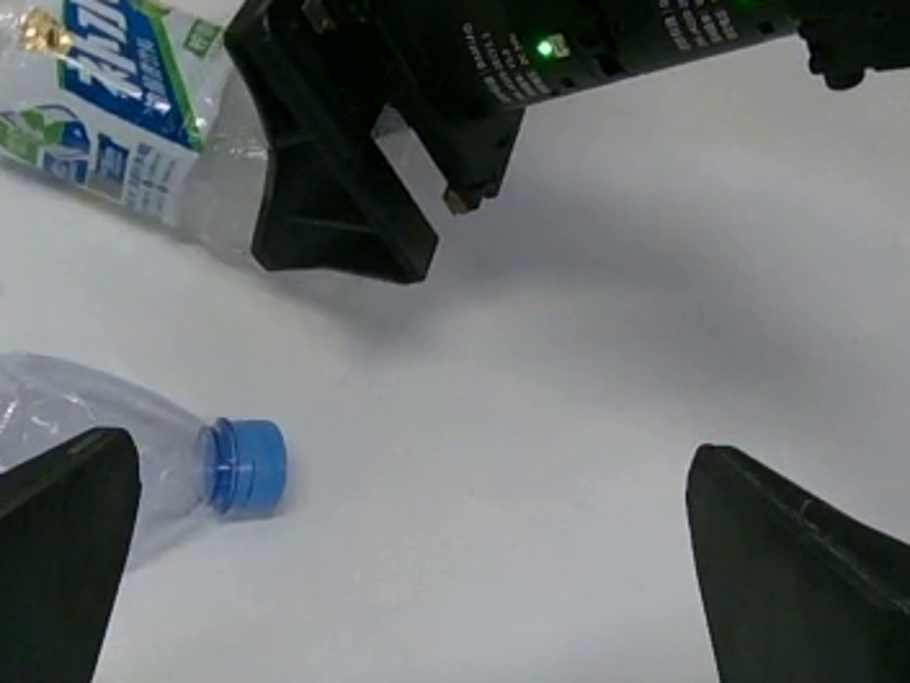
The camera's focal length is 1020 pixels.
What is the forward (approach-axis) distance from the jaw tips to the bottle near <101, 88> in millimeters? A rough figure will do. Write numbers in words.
two hundred five millimetres
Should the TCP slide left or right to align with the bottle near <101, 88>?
left
